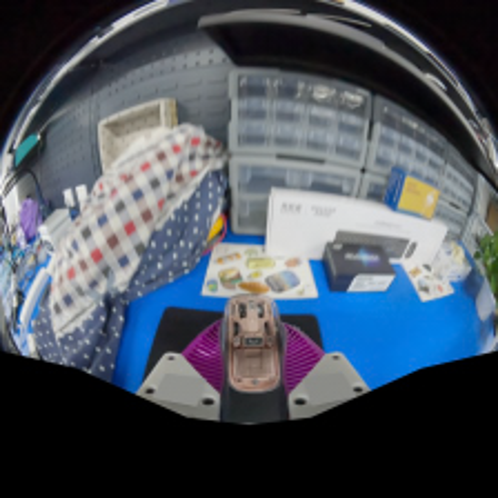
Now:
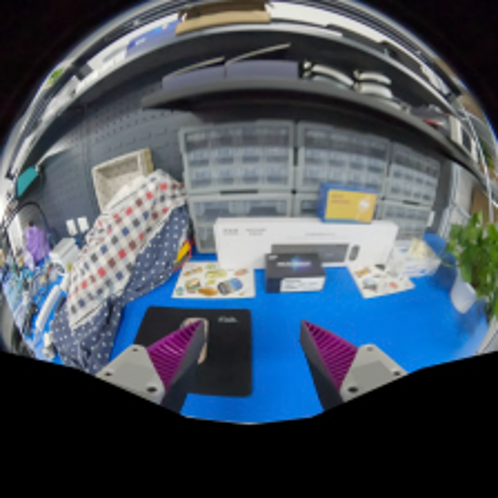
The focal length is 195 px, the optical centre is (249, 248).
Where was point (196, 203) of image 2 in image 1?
[242, 166]
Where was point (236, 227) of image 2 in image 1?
[300, 203]
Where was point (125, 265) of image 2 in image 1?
[134, 246]
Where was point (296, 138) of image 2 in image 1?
[373, 111]
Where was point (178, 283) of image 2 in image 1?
[209, 274]
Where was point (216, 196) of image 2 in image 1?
[271, 160]
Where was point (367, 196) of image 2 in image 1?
[433, 191]
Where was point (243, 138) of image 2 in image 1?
[314, 95]
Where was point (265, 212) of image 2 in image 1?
[329, 189]
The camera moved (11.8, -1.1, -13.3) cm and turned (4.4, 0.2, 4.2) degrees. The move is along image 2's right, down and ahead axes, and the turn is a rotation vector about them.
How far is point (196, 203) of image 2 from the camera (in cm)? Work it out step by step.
In image 1: (242, 166)
Lens distortion: too large to triangulate
Depth by eye: about 51.8 cm
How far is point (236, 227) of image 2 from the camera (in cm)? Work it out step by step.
In image 1: (300, 203)
Lens distortion: small
Corrected for the turn = (300, 203) rotated by (-4.4, -0.2, -4.2) degrees = (296, 215)
Parallax in x = 296 - 236 = 60 px
Pixels from centre = 296 - 249 = 47 px
Depth = (focal length * move right - pixels from centre * move ahead) / parallax = (195 * 11.8 - 47 * (-13.3)) / 60 = (2301 - (-625.1)) / 60 = 2926.1 / 60 = 48.8 cm
